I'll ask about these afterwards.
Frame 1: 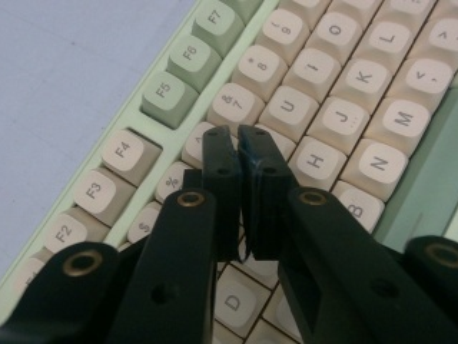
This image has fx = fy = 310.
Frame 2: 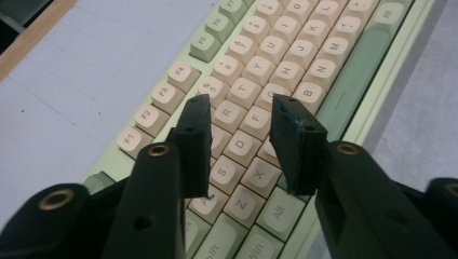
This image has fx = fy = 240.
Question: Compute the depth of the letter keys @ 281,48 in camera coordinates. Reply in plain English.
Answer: Around 158 mm.

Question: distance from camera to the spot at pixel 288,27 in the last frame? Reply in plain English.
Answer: 162 mm or so.

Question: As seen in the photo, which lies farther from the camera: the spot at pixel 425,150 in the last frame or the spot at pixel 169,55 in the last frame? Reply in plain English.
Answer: Looks like the spot at pixel 169,55 in the last frame.

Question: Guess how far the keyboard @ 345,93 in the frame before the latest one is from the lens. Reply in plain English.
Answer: 119 mm from the camera.

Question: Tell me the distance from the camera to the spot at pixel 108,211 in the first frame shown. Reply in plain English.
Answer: It's about 115 mm away.

